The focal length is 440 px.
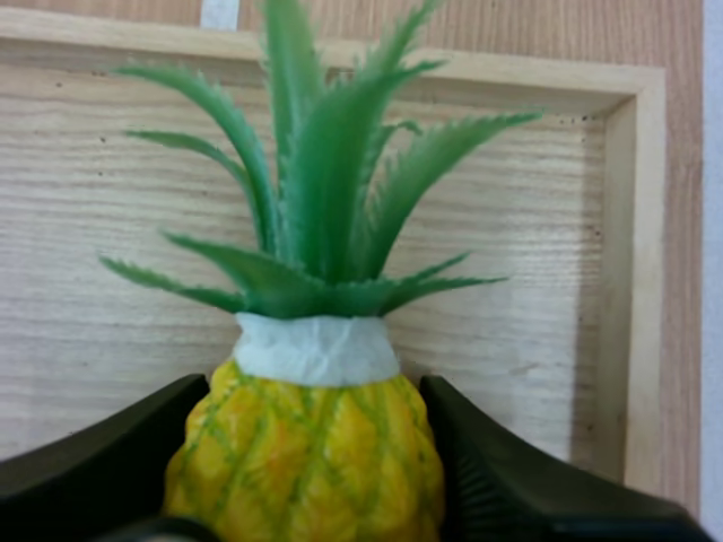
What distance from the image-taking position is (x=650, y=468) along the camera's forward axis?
0.11 meters

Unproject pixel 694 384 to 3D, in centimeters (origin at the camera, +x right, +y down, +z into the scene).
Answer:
(10.1, 3.3, 13.3)

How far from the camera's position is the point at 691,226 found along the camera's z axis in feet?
0.45

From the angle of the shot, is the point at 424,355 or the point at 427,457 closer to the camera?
the point at 427,457

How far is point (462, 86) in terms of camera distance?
0.389ft

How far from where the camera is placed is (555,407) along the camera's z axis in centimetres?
12.4

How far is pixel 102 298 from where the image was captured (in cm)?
12.5

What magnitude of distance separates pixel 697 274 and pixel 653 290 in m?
0.04

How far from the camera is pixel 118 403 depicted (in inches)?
4.84

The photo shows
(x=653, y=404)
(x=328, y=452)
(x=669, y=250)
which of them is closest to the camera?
(x=328, y=452)

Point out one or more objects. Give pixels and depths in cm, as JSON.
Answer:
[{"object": "pineapple", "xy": [304, 474], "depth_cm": 7.2}]

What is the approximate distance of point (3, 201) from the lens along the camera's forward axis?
0.415ft

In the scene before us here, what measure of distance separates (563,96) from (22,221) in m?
0.16

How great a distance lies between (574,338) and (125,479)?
0.12m

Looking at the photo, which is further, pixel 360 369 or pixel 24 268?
pixel 24 268

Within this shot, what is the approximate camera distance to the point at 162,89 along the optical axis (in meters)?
0.13

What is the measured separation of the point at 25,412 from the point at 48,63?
0.330ft

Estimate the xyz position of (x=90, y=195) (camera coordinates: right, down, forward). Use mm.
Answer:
(-80, -23, 127)
